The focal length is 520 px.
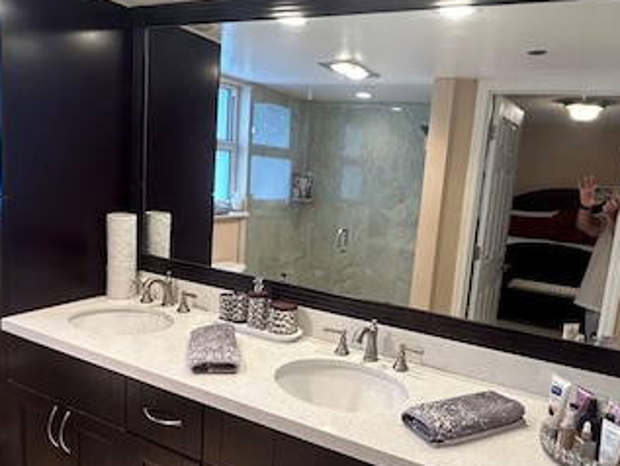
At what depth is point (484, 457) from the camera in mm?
1161

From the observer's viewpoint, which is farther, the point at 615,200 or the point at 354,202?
the point at 354,202

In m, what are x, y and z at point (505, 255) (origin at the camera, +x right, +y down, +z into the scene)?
(0.62, 0.07, 1.61)

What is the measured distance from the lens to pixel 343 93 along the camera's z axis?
1905mm

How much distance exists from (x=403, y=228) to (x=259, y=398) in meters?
0.77

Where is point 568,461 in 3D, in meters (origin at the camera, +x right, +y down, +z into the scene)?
(0.58, 0.51, 1.12)

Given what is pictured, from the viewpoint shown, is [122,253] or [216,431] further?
[122,253]

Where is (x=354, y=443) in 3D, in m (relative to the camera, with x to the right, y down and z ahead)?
(0.11, 0.50, 1.20)

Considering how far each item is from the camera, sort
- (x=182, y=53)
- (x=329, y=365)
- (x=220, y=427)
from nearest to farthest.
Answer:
1. (x=220, y=427)
2. (x=329, y=365)
3. (x=182, y=53)

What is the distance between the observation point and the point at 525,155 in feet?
5.17

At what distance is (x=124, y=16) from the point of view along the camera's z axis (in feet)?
7.23

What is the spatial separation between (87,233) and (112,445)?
89 cm

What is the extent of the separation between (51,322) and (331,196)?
3.63 feet

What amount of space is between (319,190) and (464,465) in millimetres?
1110

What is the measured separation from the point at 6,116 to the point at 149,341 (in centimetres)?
91

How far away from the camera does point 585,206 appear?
152 centimetres

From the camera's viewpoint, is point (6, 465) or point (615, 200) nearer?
point (615, 200)

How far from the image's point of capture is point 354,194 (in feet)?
6.18

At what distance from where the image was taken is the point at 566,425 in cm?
115

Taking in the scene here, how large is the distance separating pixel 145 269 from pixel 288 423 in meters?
1.30

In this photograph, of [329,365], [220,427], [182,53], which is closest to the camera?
[220,427]

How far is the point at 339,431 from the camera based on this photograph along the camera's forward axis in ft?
4.05

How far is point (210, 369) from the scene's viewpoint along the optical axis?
5.00 feet
